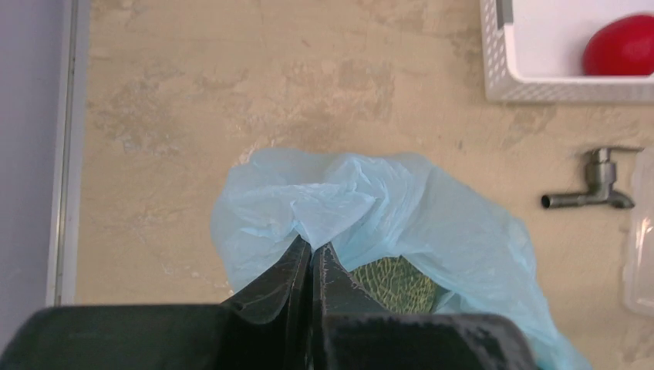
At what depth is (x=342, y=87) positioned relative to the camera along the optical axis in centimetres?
42.4

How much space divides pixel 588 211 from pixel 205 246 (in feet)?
1.560

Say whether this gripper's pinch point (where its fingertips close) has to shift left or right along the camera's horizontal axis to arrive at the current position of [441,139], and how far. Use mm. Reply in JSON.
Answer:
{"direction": "right", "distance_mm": 146}

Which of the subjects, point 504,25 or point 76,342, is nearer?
point 76,342

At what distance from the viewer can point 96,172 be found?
404 mm

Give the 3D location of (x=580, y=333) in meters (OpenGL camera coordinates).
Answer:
(0.299, -0.175, -0.394)

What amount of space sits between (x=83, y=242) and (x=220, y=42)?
300 mm

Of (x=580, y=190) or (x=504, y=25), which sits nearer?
(x=504, y=25)

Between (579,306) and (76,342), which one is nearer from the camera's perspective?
(76,342)

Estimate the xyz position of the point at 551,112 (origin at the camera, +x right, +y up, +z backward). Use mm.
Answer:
(284, 97, -426)

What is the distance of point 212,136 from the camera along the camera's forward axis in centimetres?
41.2

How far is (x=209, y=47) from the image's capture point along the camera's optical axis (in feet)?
1.398

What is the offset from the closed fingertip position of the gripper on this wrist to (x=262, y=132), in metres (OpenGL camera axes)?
(-0.079, 0.093, -0.266)

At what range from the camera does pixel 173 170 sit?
0.406m

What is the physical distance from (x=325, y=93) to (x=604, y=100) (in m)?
0.355

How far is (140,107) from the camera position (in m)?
0.415

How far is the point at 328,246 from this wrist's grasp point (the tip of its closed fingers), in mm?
20

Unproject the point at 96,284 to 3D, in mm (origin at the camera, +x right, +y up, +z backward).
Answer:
(-279, -115, -389)

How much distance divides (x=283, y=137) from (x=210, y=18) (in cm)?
18.9

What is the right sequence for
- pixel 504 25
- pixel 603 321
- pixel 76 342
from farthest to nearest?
pixel 603 321
pixel 504 25
pixel 76 342

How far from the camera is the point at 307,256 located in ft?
0.388

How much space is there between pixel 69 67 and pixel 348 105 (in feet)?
1.216

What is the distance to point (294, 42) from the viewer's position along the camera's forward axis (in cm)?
43.0

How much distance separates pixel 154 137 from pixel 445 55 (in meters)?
0.387

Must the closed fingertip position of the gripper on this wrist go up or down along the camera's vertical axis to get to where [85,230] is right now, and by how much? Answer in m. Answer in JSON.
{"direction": "down", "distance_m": 0.028}

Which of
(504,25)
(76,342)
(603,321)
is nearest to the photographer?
(76,342)

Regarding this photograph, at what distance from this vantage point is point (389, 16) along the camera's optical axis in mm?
437
